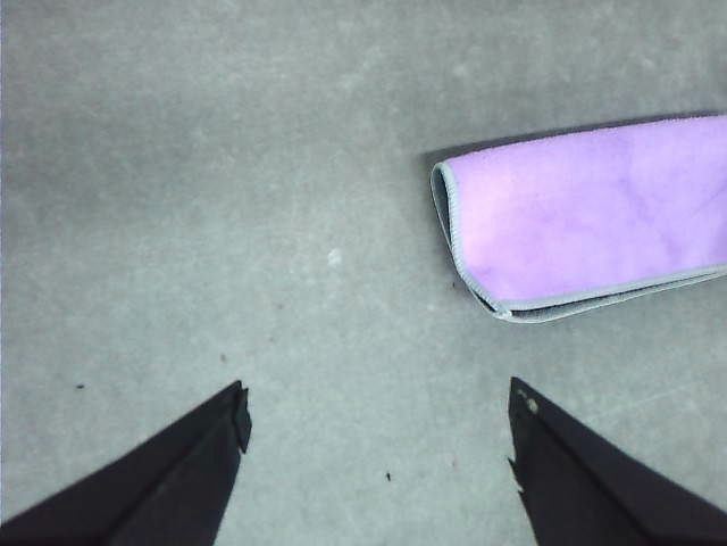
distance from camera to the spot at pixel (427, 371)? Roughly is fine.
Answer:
About 330 mm
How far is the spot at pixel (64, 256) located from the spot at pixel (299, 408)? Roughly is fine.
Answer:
About 154 mm
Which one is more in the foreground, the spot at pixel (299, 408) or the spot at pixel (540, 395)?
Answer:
The spot at pixel (540, 395)
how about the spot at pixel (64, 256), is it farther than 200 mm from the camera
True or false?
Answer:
True
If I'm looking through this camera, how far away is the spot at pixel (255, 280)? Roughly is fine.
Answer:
About 303 mm
